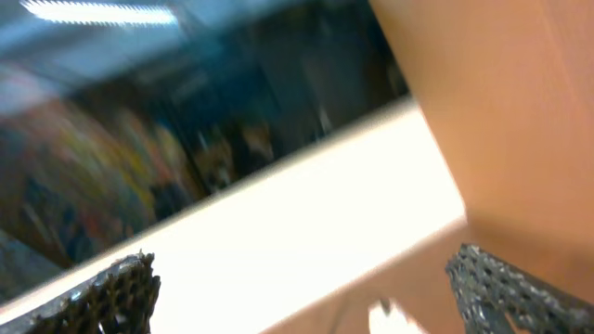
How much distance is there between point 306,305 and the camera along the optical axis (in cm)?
84.7

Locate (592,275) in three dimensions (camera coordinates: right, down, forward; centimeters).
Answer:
(53.1, 19.5, 53.2)

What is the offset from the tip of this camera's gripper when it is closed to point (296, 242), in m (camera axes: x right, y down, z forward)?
(0.008, 0.183, 0.755)

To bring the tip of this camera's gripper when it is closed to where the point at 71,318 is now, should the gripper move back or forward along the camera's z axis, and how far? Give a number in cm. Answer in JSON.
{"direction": "back", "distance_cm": 2.9}

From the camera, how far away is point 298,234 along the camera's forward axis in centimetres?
85.0

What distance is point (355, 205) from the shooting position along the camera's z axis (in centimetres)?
87.3

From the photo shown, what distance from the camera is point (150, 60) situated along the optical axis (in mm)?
981

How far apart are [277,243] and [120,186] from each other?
558mm

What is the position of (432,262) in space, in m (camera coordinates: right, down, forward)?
(0.356, 0.247, 0.766)

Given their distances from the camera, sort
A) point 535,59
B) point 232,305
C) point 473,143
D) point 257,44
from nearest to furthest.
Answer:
1. point 535,59
2. point 473,143
3. point 232,305
4. point 257,44

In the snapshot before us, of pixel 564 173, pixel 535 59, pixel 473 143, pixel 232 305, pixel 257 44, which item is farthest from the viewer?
pixel 257 44

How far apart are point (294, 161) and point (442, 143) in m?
0.441

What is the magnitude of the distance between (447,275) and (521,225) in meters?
0.226

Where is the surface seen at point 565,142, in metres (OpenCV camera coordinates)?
(0.506, -0.043, 0.555)

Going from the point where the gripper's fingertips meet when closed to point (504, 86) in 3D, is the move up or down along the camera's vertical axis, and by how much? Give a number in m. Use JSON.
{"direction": "up", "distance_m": 0.197}

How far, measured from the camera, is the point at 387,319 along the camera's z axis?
22.88 inches

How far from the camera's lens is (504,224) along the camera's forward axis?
2.535 feet

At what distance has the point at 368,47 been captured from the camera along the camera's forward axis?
102.5cm

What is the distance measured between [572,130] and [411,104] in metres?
0.412

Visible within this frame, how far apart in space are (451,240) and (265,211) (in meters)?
0.510

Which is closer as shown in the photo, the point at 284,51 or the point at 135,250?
the point at 135,250

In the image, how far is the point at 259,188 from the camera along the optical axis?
0.826 meters

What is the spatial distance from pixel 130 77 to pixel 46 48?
0.259m

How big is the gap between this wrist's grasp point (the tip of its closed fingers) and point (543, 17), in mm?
626

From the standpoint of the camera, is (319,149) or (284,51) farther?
(284,51)

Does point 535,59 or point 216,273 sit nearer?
point 535,59

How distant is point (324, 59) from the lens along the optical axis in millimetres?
1040
